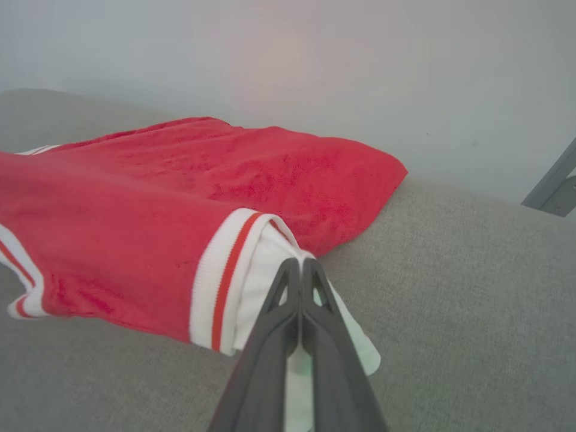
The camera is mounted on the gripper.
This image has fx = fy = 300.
<question>Where along the depth axis is pixel (256, 120), counting from the camera? Use cm.</question>
<answer>Roughly 50.4 cm.</answer>
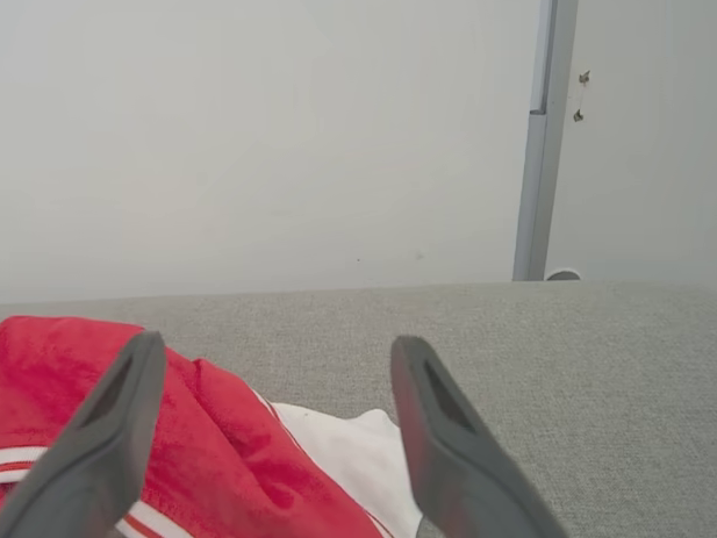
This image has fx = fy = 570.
<question>Where along the depth axis is the garment @ (196, 461), counting from the camera? Use cm.</question>
<answer>Roughly 23.2 cm.</answer>
